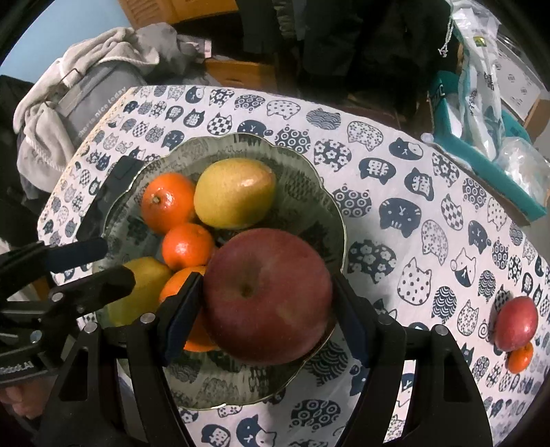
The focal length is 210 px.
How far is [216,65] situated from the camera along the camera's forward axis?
63.2cm

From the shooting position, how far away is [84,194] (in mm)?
277

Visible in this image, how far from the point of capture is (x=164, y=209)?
180 millimetres

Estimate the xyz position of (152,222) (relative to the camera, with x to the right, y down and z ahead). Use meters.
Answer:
(-0.110, 0.000, 0.185)

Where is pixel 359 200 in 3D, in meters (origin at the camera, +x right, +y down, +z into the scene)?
(0.087, -0.020, 0.183)

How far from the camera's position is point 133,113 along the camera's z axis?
323mm

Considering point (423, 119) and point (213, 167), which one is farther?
point (423, 119)

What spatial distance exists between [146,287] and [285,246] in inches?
4.94

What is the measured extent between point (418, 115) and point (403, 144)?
0.316 m

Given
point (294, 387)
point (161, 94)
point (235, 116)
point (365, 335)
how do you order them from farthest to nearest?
1. point (161, 94)
2. point (235, 116)
3. point (294, 387)
4. point (365, 335)

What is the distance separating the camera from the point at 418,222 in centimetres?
15.1

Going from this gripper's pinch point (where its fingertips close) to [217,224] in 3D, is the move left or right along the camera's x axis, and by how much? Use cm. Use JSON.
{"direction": "left", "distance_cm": 4.2}

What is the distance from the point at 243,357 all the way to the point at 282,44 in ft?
1.827

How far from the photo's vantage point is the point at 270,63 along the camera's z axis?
530 mm

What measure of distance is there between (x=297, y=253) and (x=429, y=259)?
0.141 metres

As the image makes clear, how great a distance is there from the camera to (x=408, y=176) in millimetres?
170

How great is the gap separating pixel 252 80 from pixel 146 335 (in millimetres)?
778

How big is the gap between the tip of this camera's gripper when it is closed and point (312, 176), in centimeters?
8.3

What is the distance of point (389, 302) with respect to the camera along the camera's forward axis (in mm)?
135

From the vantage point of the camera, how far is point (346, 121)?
21.4 cm

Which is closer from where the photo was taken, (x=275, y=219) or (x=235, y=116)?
(x=275, y=219)

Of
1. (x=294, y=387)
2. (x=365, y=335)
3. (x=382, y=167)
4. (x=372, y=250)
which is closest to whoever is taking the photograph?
(x=365, y=335)

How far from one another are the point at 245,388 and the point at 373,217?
0.188m

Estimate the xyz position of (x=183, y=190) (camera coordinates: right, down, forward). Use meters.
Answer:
(-0.078, -0.030, 0.187)

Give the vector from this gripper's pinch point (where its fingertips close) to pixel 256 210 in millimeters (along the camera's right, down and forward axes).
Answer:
(-8, -46, 38)

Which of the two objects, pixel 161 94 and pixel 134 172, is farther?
pixel 161 94

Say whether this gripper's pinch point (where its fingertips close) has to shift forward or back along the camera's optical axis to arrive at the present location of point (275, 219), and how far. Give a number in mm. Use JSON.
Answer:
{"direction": "forward", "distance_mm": 73}
